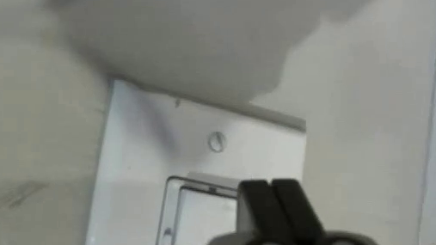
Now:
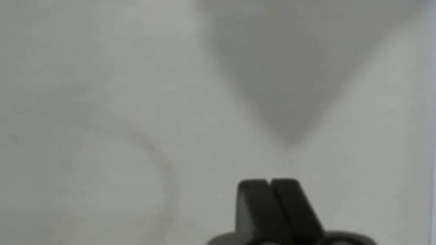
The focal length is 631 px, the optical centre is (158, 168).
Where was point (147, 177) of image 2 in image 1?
out of view
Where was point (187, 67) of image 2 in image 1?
out of view
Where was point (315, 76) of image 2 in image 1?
out of view
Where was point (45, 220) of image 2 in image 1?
out of view
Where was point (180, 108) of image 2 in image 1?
out of view
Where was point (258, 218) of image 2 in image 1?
on the gripper
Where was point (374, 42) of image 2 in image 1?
out of view
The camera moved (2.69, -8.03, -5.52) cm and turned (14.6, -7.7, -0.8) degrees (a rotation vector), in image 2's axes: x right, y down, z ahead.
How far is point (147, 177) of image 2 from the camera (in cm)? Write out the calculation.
Same point in image 1: out of view, so can't triangulate
Estimated depth ≈ 30.1 cm
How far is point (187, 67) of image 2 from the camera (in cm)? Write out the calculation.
Same point in image 1: out of view, so can't triangulate
Estimated depth ≈ 32.7 cm
